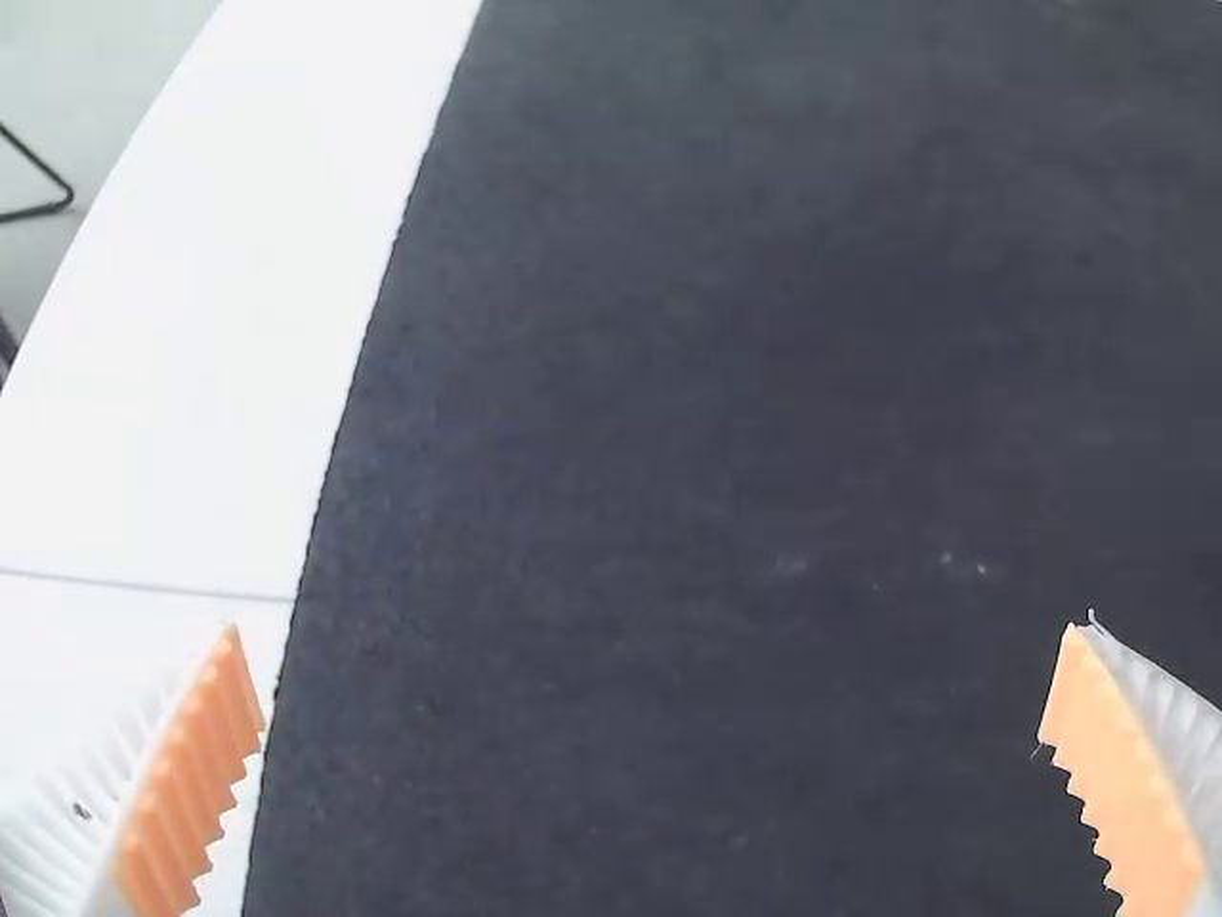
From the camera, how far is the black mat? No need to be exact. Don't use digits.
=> fifty centimetres
